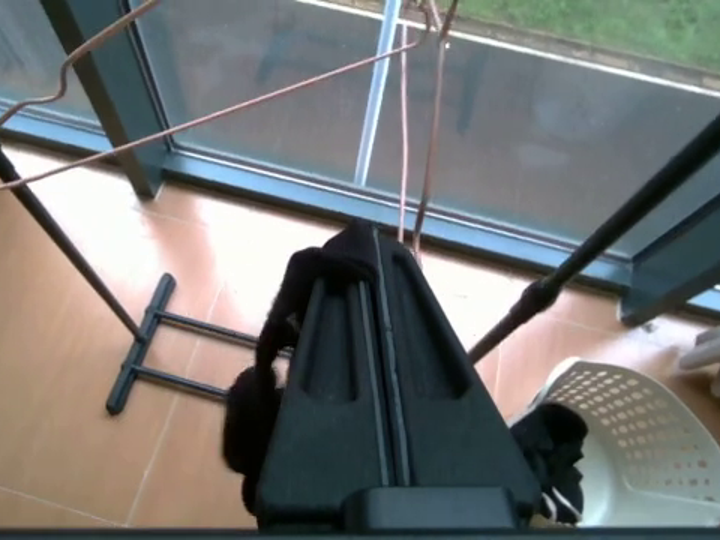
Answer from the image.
The depth of the spot at (197, 482) is 44.8 inches.
The spot at (89, 93) sits 43.5 inches from the camera.
The estimated depth of the spot at (381, 195) from the camera is 58.4 inches.
